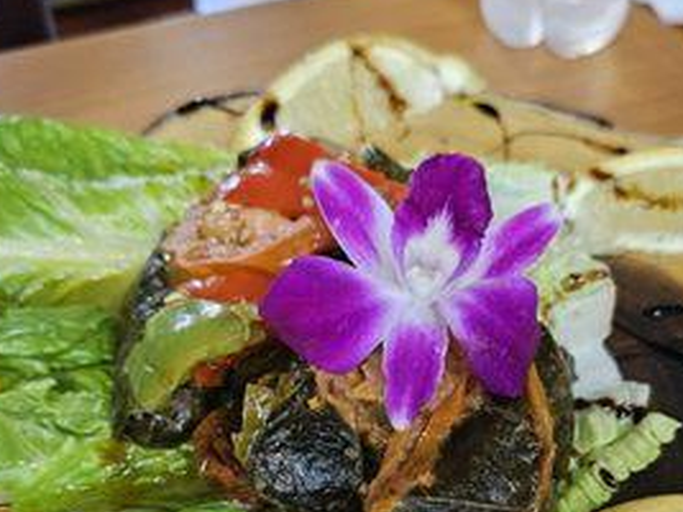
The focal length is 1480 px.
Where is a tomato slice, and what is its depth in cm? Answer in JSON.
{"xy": [292, 177], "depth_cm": 28.8}
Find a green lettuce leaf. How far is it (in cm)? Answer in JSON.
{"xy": [57, 211], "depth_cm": 31.5}
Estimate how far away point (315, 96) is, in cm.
35.6
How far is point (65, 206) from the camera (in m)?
0.317
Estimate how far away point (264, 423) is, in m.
0.259
